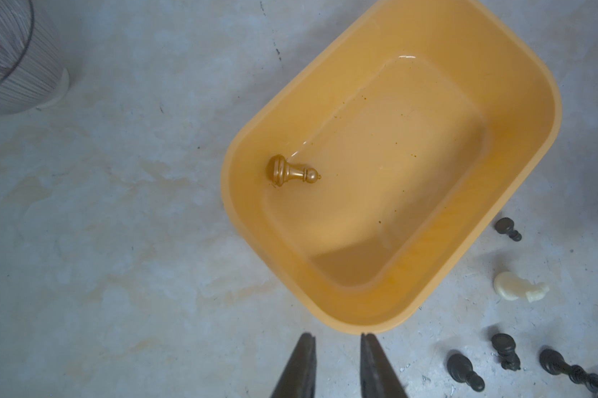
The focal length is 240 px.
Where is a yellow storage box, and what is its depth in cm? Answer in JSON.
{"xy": [519, 89], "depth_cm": 19.8}
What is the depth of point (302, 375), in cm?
7.0
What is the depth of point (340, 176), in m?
0.23
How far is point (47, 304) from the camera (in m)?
0.20
